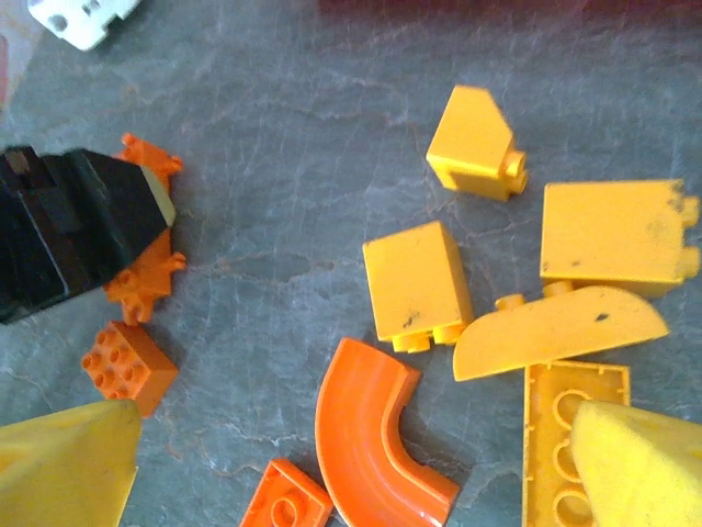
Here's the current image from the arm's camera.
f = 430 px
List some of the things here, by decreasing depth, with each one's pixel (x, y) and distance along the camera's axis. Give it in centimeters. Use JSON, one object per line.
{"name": "orange toy brick", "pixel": [123, 362], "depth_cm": 22.8}
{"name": "orange toy brick", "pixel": [284, 496], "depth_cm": 18.0}
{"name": "black plastic toy part", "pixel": [70, 222], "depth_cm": 17.8}
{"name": "orange curved slide", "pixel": [369, 474], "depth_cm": 16.5}
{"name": "yellow toy block", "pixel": [472, 147], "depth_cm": 15.9}
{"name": "yellow toy block", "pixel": [418, 288], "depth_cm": 15.6}
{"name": "yellow toy block", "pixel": [554, 494], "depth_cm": 14.1}
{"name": "yellow toy block", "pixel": [568, 322], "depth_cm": 13.3}
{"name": "yellow toy block", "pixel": [630, 235], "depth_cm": 13.1}

